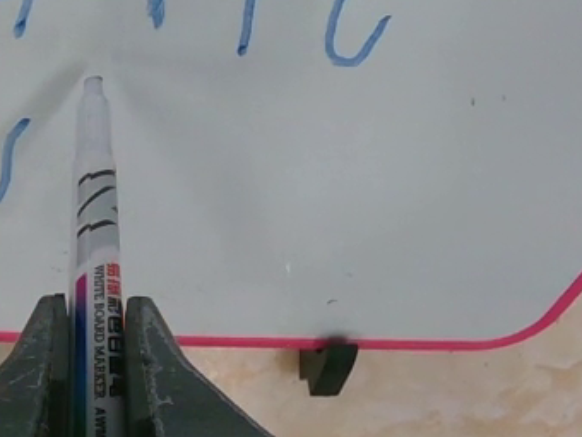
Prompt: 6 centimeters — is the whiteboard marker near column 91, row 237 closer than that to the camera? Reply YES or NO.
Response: NO

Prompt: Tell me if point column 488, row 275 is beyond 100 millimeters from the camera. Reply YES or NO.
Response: YES

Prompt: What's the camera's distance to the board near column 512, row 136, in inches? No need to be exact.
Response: 10 inches

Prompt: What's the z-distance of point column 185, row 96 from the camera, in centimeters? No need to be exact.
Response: 21 centimeters

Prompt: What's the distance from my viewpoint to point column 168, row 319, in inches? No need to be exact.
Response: 11 inches

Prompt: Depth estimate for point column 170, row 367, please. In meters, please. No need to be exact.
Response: 0.10 meters

